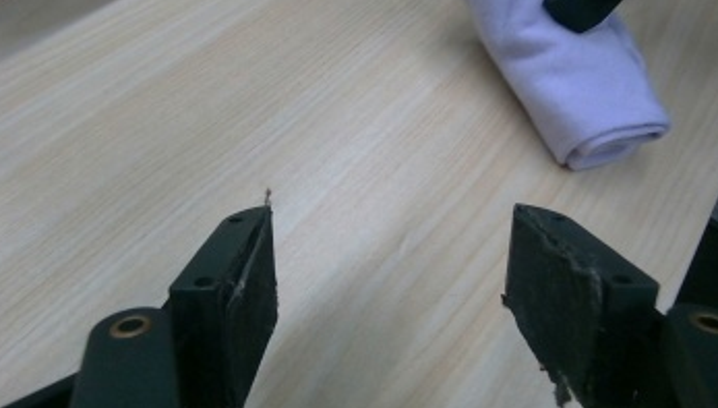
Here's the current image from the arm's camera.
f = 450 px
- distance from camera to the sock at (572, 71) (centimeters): 15.9
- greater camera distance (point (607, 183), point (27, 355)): point (607, 183)
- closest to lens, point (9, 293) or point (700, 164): point (9, 293)
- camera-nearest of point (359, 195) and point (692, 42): point (359, 195)
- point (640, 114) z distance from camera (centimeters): 15.2
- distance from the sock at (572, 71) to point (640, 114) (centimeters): 2.7
